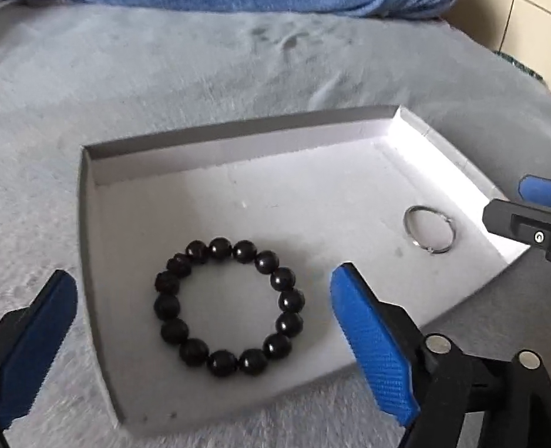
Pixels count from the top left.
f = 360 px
[request] What's the depth to the spot at column 196, row 2? A rough figure will do.
[reply] approximately 27 in
[request] is the spot at column 369, row 405 nearer to camera compared to the spot at column 376, row 211
[reply] yep
[request] i need the depth for the spot at column 66, row 141
A rough figure will do.
[reply] approximately 11 in
[request] Which one's nearer, the spot at column 359, row 71 or the spot at column 338, row 402?
[reply] the spot at column 338, row 402
